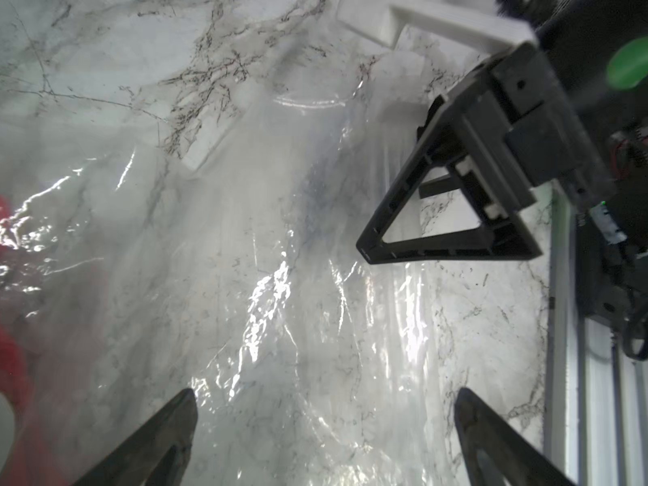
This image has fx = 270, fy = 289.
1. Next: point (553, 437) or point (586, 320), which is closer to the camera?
point (553, 437)
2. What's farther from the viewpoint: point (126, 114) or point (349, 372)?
point (126, 114)
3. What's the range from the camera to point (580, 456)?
7.3 inches
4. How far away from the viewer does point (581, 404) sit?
7.8 inches
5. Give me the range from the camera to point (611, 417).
7.9 inches
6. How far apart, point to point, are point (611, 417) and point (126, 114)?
16.7 inches
